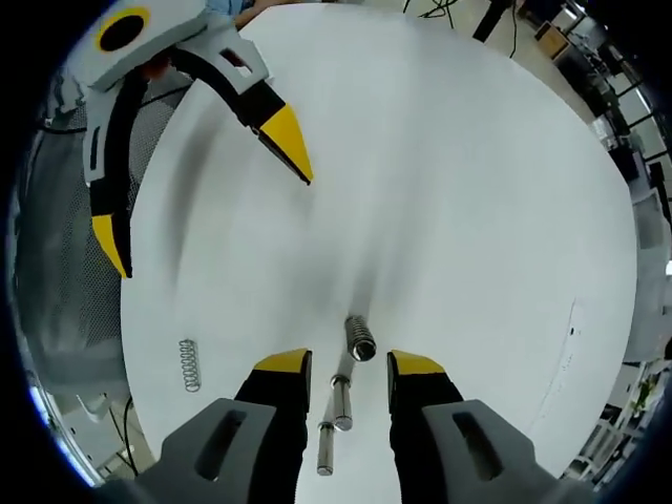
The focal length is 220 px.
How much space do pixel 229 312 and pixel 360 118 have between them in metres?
0.21

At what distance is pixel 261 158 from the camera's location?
17.2cm

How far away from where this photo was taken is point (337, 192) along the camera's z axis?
0.17 meters

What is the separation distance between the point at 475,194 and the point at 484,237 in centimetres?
4.1

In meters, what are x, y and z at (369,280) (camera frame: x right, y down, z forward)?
(0.018, 0.019, 0.169)

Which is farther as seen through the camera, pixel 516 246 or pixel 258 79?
pixel 516 246

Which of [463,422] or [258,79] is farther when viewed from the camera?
[258,79]

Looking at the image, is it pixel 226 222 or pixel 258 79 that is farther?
pixel 226 222

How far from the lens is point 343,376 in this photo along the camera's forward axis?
16.3 cm

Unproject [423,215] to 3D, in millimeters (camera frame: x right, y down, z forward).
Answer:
(65, -34, 174)

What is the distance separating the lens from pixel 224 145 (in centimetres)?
17.1

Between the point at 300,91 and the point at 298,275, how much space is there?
0.18 metres

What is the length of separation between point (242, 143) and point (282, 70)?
10.9cm

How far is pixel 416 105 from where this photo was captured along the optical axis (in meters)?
0.18

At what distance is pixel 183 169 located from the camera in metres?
0.17

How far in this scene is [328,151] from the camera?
0.17 meters

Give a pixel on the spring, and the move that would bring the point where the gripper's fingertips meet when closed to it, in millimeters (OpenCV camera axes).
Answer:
(360, 337), offset (4, -18, -12)

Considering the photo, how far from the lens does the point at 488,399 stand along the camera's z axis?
0.544 feet
